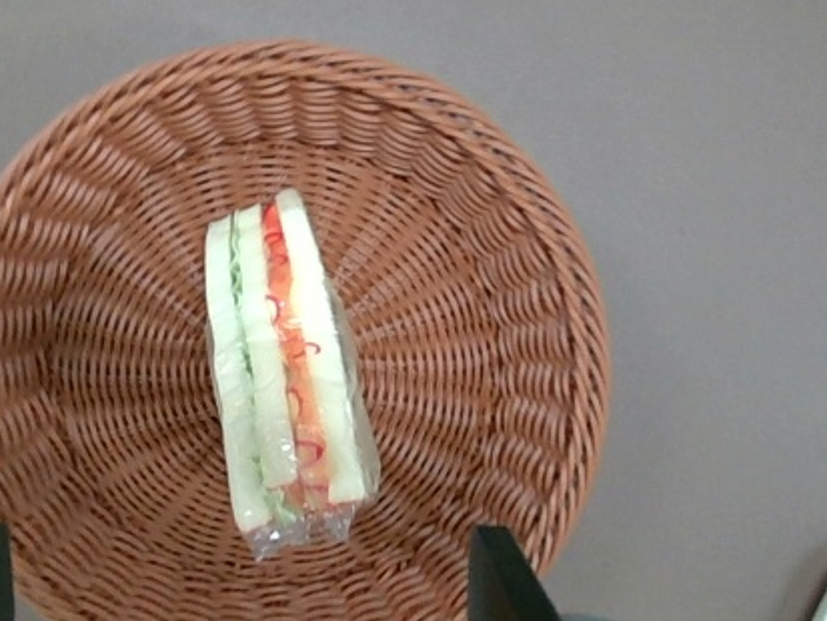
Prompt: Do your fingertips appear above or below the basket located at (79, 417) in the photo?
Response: Below

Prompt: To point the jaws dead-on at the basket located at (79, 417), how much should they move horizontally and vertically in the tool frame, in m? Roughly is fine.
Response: 0.10 meters to the left, 0.05 meters down

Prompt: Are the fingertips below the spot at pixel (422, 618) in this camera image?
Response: No

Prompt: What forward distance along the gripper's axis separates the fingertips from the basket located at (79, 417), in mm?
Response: About 211 millimeters

